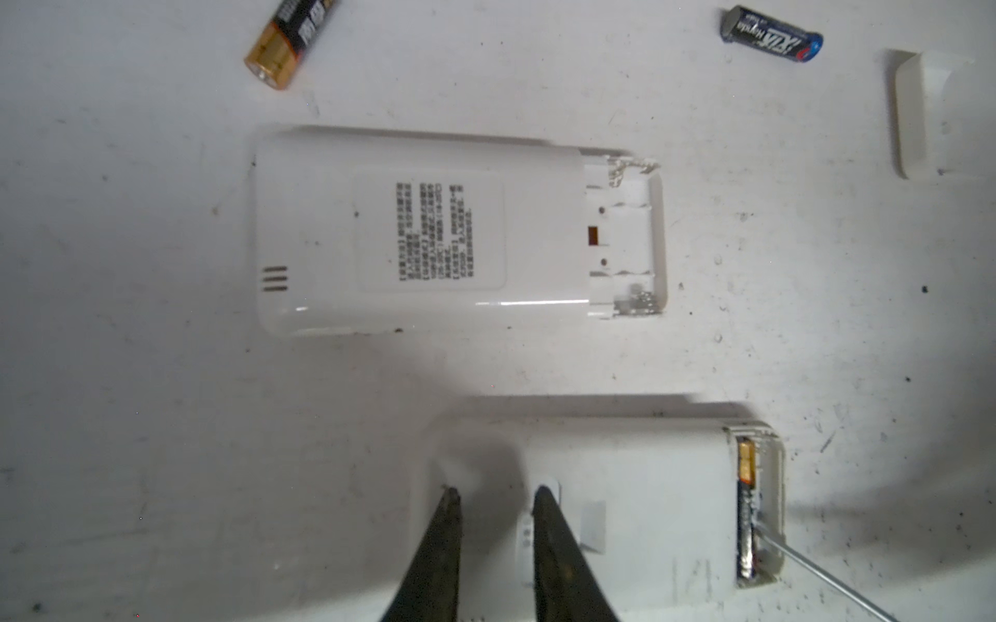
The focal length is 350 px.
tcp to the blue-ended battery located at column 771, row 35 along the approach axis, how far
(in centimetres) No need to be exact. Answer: 11 centimetres
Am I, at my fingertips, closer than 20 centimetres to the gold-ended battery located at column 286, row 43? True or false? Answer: True
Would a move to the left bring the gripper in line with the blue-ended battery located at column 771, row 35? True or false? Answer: False
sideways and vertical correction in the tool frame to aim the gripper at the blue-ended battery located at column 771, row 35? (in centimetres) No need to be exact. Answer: Right: 11 centimetres, up: 11 centimetres
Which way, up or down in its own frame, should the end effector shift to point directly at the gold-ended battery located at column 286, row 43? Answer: Up
